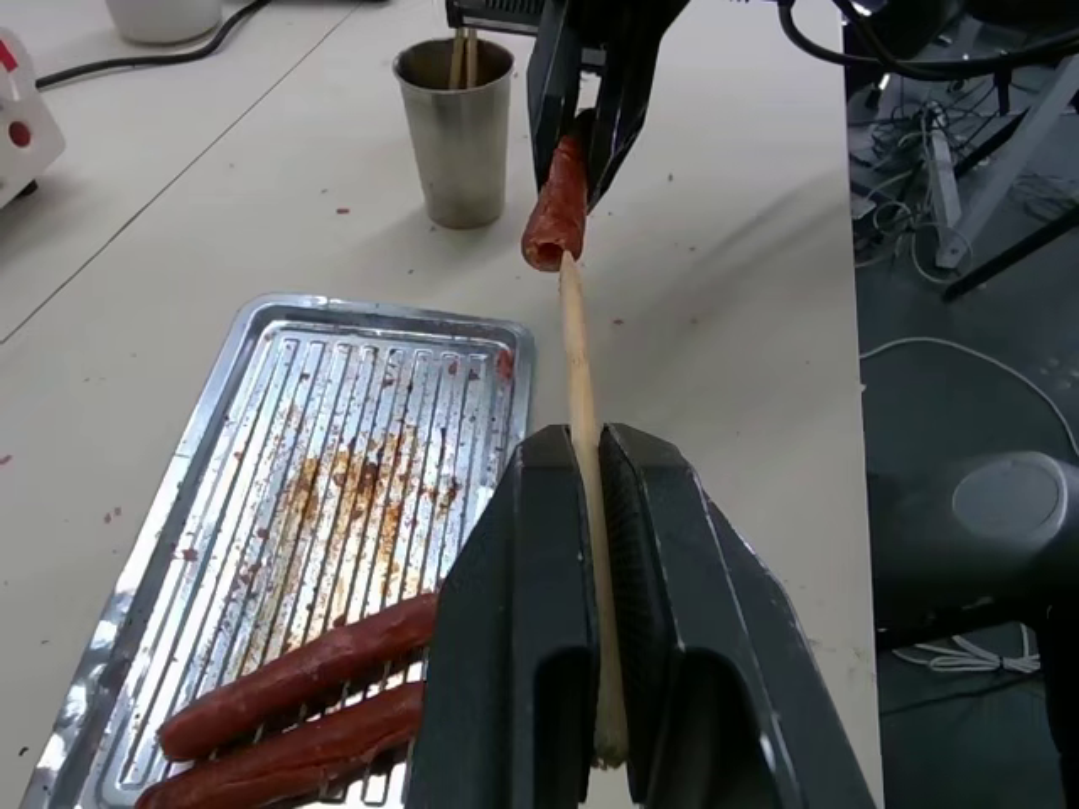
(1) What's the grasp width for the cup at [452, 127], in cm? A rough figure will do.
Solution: 5
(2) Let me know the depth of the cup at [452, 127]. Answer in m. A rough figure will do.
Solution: 0.33
